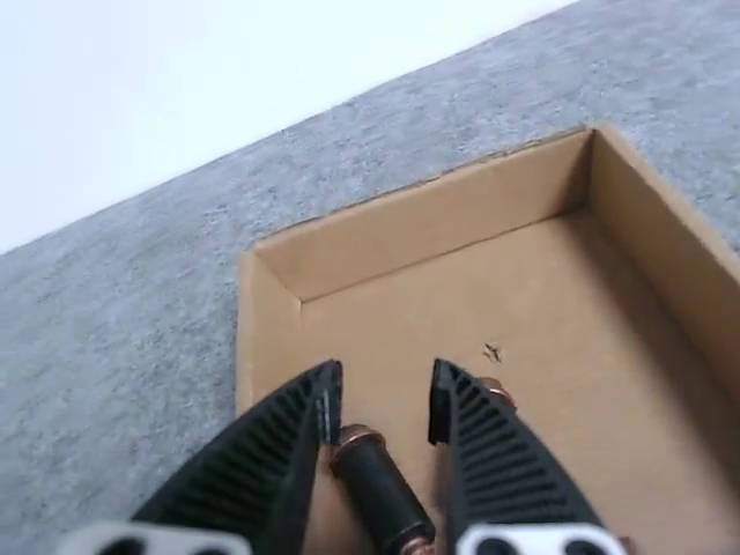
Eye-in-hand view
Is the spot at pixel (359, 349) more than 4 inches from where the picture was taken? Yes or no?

yes

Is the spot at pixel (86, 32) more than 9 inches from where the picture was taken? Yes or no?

yes

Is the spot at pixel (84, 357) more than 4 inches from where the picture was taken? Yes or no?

yes

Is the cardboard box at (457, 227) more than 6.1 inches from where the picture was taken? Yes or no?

yes

